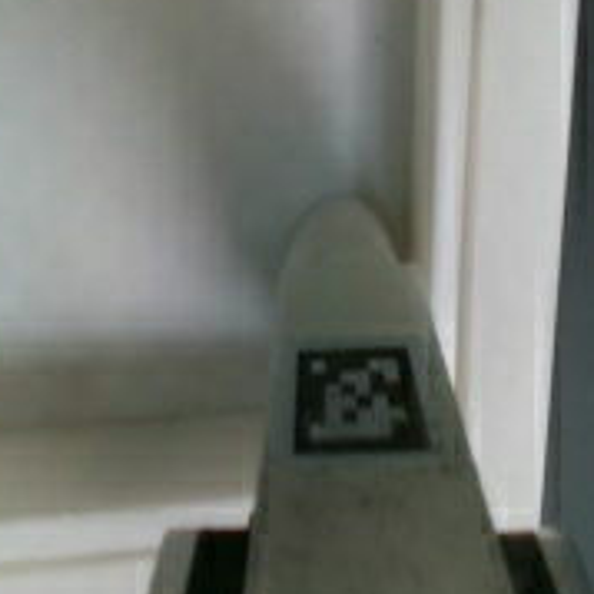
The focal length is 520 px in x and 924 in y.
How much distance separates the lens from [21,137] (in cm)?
13.6

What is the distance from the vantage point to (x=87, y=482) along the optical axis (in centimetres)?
13.8

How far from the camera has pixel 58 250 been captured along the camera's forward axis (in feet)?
0.46

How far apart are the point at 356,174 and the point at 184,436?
2.46 inches

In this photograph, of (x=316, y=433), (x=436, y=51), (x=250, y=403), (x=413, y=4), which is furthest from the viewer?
(x=250, y=403)

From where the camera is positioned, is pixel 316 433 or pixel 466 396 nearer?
pixel 316 433

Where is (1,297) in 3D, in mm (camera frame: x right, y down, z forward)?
(-78, 0, 144)

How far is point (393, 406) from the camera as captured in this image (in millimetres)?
75

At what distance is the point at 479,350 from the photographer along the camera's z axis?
0.394 feet

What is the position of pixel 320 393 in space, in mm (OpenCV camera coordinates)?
(3, 8, 78)

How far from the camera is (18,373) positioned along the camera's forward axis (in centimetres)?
14.8

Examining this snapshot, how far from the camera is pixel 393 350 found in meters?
0.08

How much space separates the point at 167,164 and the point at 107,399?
1.67 inches

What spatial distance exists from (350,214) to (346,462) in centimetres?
6.7

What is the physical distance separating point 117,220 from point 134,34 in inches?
1.08

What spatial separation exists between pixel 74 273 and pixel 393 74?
0.09 m

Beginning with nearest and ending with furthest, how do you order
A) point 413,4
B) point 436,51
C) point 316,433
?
point 316,433 → point 436,51 → point 413,4

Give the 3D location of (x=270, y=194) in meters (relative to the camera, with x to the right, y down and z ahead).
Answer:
(-0.007, -0.015, 0.139)

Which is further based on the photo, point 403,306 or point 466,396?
point 466,396

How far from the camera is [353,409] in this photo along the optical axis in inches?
2.94

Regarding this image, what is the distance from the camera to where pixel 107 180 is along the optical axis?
13.8 centimetres

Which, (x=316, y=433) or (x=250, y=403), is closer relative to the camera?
(x=316, y=433)
